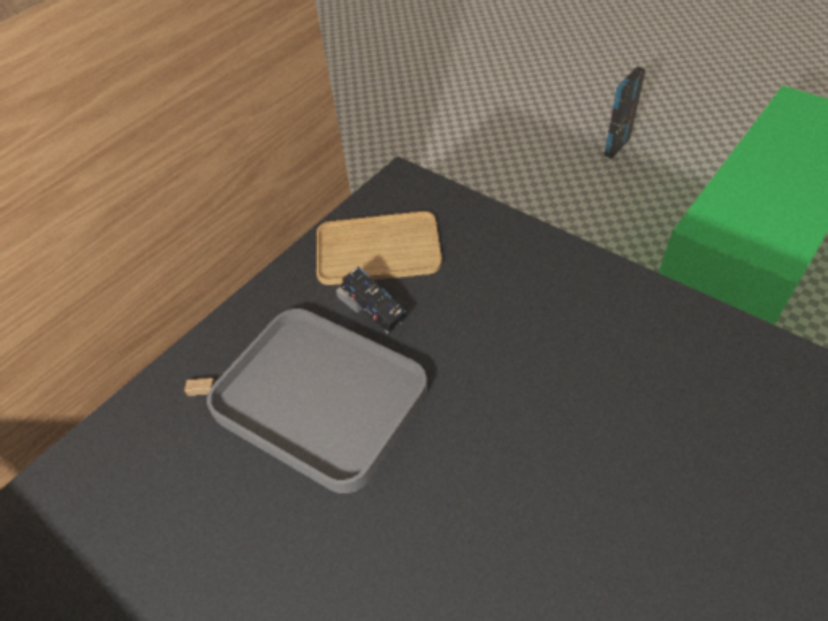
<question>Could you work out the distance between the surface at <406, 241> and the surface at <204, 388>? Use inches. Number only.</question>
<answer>19.6</answer>
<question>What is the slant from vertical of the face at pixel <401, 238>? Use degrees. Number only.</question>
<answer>90</answer>
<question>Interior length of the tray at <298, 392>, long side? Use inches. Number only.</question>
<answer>12.1</answer>
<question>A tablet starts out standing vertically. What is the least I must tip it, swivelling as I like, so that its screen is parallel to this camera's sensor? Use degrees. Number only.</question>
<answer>51</answer>
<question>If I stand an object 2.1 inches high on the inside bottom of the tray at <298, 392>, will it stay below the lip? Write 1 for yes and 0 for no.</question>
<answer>0</answer>
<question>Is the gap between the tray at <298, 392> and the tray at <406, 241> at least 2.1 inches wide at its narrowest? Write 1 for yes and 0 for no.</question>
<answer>1</answer>
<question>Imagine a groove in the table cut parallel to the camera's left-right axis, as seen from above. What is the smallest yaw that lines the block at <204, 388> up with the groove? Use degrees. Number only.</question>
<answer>2</answer>
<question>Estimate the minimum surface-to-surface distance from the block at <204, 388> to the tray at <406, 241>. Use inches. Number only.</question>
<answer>11.3</answer>
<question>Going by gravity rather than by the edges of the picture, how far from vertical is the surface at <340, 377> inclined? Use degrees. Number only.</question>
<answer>90</answer>
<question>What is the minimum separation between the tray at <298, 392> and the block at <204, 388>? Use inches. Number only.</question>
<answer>0.4</answer>
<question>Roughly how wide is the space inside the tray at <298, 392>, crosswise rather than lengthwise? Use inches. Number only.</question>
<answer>9.5</answer>
